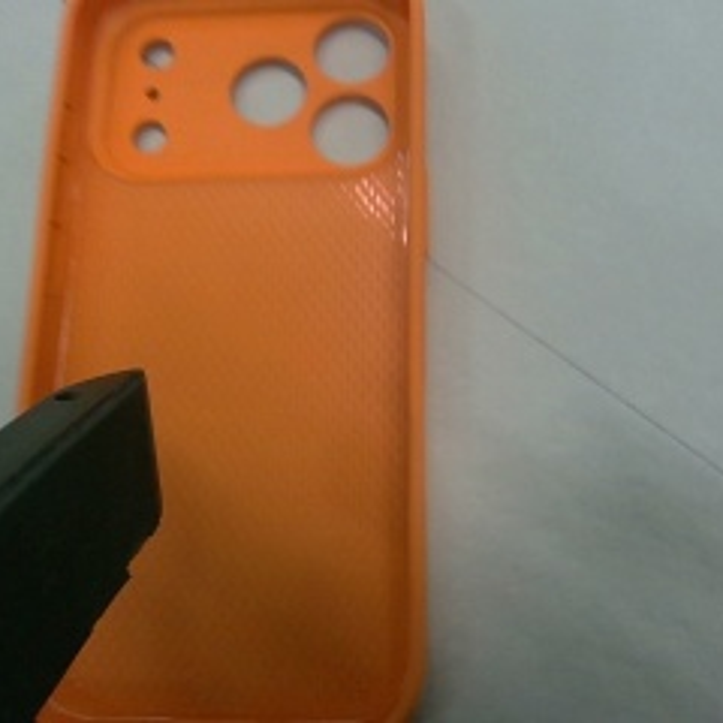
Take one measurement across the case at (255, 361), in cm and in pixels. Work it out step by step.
Actual size ≈ 7.9 cm
Endpoints: (25, 361), (423, 361)
Size in the image = 423 − 25 = 398 px
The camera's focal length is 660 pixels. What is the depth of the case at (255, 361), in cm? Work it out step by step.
Depth = focal length × actual size ÷ size in the image = 660 × 7.9 ÷ 398 = 13.1 cm
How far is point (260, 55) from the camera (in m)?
0.145
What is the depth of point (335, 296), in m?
0.134
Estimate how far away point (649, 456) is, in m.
0.126
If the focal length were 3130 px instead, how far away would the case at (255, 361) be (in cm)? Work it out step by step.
Depth = focal length × actual size ÷ size in the image = 3130 × 7.9 ÷ 398 = 62.1 cm
